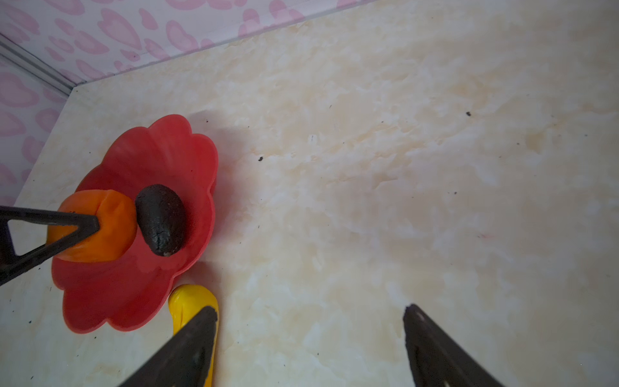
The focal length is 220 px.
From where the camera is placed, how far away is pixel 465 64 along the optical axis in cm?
24.9

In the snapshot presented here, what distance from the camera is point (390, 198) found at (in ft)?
0.745

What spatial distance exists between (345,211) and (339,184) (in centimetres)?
3.1

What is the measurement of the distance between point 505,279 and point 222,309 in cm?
27.2

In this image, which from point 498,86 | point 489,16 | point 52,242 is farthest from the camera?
point 489,16

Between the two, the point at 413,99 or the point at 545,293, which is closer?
the point at 545,293

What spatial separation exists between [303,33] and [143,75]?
1.170 feet

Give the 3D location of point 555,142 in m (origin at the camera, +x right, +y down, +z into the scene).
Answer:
(0.228, -0.045, 0.199)

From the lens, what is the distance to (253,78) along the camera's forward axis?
0.351 m

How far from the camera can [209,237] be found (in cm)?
21.9

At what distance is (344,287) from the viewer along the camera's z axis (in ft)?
0.700

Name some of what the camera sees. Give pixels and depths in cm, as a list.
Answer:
- red scalloped fruit bowl (160, 151): 32.0 cm
- yellow oblong fruit (191, 298): 21.7 cm
- dark avocado (162, 219): 25.7 cm

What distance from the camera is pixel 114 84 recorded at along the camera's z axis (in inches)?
19.09

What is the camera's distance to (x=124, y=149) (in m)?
0.319

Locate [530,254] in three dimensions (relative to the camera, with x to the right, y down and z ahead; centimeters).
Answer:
(18.5, 4.7, 17.9)

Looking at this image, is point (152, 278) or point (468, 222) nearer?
point (468, 222)

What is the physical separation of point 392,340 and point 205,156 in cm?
27.1

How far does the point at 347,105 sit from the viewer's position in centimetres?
28.0
